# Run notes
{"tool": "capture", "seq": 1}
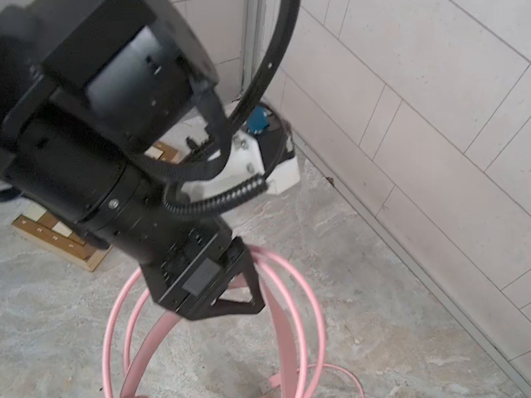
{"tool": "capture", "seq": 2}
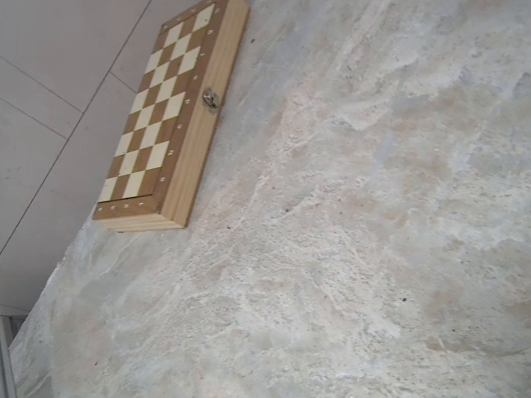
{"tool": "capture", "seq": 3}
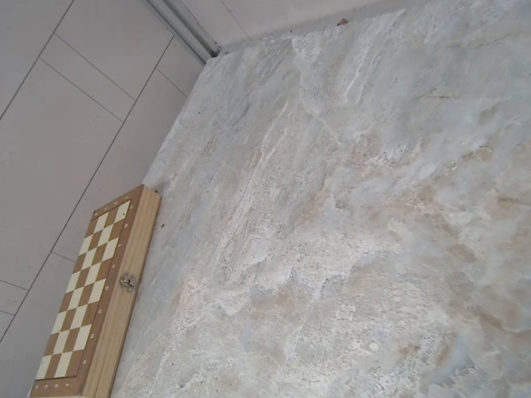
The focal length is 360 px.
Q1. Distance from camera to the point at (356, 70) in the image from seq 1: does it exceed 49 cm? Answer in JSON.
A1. {"answer": true}

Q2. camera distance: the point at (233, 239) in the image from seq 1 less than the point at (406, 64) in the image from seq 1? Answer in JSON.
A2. {"answer": true}

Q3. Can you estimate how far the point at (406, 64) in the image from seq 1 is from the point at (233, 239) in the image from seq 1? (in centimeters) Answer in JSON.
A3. {"answer_cm": 42.0}

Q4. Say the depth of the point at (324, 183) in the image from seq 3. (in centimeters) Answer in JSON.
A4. {"answer_cm": 31.2}

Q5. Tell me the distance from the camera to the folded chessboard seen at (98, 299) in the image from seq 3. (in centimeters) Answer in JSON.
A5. {"answer_cm": 41.4}

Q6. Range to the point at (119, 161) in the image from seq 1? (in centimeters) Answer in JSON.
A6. {"answer_cm": 22.7}

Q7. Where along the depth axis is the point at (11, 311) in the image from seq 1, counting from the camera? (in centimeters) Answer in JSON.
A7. {"answer_cm": 50.4}

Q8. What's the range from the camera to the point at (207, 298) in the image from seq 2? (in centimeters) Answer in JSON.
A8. {"answer_cm": 28.3}

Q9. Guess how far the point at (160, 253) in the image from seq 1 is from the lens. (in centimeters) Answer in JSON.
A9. {"answer_cm": 25.3}

